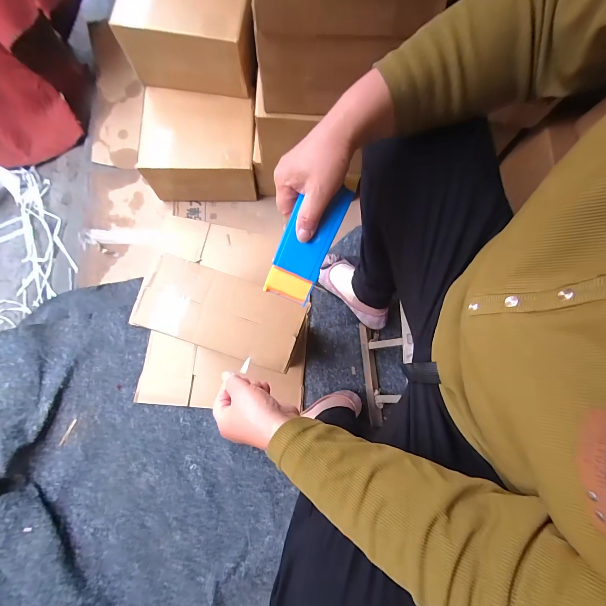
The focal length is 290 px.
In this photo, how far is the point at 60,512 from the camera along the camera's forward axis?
63.2 centimetres

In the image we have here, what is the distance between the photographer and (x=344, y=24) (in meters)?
0.436

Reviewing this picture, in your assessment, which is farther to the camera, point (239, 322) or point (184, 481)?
point (184, 481)

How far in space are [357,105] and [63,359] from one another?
814 mm

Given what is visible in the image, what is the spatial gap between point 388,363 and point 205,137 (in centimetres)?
75.4

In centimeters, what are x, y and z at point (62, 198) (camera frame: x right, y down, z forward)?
(-71.0, -30.4, 87.3)

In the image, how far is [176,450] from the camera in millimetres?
662

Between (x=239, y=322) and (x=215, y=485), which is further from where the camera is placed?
(x=215, y=485)

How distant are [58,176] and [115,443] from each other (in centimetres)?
80.2

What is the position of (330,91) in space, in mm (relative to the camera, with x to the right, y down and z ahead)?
(50, -375, 526)

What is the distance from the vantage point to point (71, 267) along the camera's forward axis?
77.2 cm

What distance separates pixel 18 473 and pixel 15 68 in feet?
3.282

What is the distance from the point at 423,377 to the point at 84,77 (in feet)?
4.422

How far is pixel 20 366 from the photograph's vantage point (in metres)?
0.675

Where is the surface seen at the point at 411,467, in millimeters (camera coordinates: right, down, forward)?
(103, 157, 264)

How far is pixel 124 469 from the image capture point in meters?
0.657

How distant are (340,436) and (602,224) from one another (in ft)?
0.887

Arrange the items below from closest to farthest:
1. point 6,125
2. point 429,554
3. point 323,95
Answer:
point 429,554 → point 323,95 → point 6,125

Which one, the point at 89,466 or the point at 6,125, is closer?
the point at 89,466

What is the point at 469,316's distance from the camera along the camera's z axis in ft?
0.828

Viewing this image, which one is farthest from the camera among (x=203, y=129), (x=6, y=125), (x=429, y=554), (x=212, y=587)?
(x=6, y=125)

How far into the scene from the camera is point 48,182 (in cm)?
88.8

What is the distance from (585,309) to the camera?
0.171 meters
